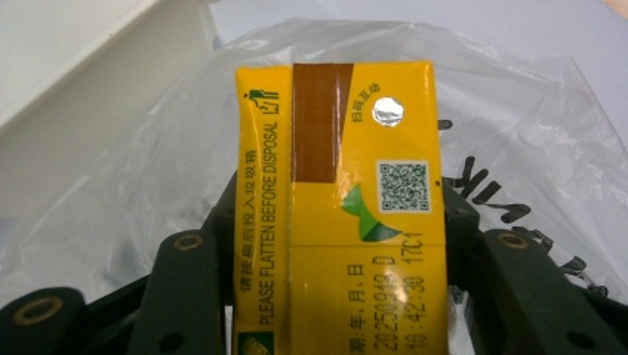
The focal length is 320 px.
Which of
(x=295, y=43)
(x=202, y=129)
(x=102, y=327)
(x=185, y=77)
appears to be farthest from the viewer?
(x=202, y=129)

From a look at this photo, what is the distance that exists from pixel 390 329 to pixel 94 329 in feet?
0.19

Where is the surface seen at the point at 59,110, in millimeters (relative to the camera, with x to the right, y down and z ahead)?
(-111, -29, 140)

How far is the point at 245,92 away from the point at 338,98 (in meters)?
0.02

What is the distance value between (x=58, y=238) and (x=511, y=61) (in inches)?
8.35

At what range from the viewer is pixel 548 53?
21.2 centimetres

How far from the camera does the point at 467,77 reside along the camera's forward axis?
192 millimetres

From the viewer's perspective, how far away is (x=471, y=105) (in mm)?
194

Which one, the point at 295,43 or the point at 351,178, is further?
the point at 295,43

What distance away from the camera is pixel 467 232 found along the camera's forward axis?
75 millimetres

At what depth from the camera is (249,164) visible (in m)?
0.07

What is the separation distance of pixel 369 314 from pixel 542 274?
0.04 m

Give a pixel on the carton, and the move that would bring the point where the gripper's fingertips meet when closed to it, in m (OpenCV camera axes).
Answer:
(341,193), offset (-0.003, -0.003, -0.041)

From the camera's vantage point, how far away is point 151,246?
0.598ft

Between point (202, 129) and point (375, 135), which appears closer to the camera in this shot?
point (375, 135)

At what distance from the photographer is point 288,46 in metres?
0.12

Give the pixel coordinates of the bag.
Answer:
[519, 111]

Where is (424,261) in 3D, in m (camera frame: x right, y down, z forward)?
(0.024, 0.018, 0.069)

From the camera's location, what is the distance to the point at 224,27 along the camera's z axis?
0.22 meters
